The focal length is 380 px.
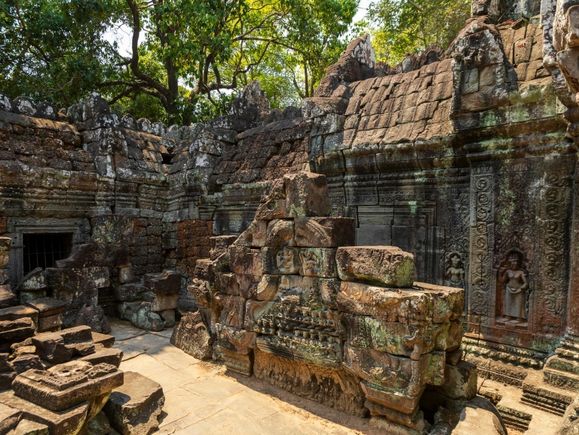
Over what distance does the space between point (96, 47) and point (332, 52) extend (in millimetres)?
8438

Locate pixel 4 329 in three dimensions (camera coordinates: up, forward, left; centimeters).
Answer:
(-131, 440, 334)

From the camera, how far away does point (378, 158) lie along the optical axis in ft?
18.4

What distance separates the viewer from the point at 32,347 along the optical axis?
4100 mm

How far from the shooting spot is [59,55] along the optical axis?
12094mm

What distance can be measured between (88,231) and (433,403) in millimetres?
7157

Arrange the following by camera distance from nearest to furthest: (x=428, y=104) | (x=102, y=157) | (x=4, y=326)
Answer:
1. (x=4, y=326)
2. (x=428, y=104)
3. (x=102, y=157)

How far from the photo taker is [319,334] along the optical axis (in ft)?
12.9

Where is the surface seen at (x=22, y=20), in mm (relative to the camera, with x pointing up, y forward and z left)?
(5903, 11265, 7982)

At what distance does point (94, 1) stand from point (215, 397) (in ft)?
39.9

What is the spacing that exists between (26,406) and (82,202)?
5364 millimetres

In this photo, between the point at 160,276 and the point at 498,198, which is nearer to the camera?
the point at 498,198

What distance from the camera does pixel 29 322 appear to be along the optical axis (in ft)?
15.3

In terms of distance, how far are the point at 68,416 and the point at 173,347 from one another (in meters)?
2.72

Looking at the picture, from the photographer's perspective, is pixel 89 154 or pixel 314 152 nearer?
pixel 314 152

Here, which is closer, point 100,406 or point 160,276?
point 100,406

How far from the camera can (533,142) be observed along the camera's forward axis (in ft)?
14.0

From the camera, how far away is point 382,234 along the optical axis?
18.9ft

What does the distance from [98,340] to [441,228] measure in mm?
4707

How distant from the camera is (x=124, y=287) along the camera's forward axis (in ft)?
24.0

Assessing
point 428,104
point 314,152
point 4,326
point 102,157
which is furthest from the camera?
point 102,157

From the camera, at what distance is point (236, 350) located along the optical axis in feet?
15.4

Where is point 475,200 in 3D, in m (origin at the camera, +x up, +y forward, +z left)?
(0.21, 4.73, -2.26)
